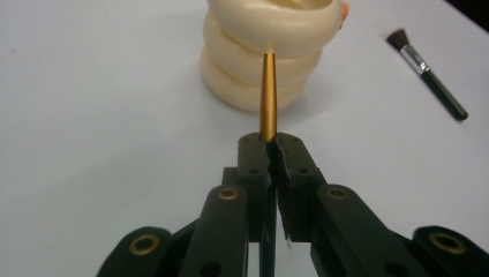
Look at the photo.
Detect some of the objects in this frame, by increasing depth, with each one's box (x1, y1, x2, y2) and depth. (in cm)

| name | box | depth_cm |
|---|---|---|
| cream ceramic cup | [201, 0, 347, 111] | 16.7 |
| black makeup brush | [388, 29, 468, 120] | 33.7 |

